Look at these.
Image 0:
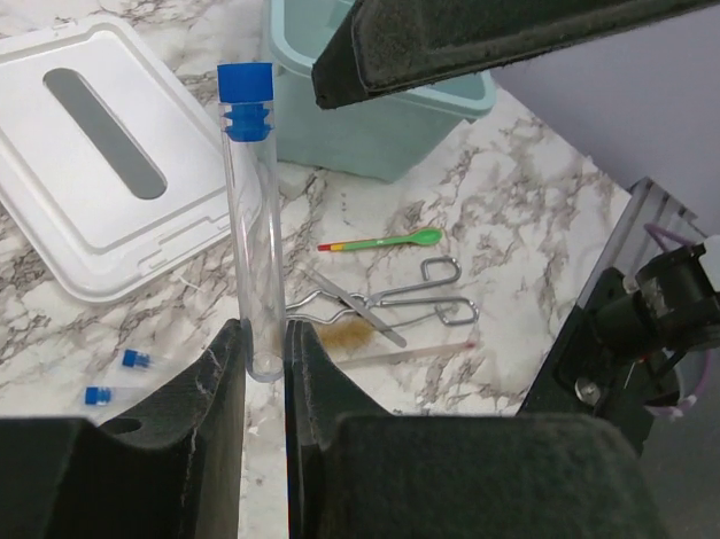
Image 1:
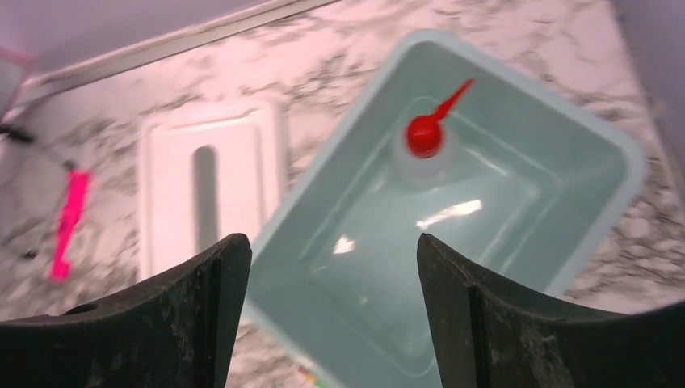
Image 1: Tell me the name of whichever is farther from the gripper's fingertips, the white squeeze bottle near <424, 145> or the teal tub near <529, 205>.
the teal tub
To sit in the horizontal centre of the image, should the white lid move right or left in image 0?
right
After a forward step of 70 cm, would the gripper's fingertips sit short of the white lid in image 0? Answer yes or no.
no
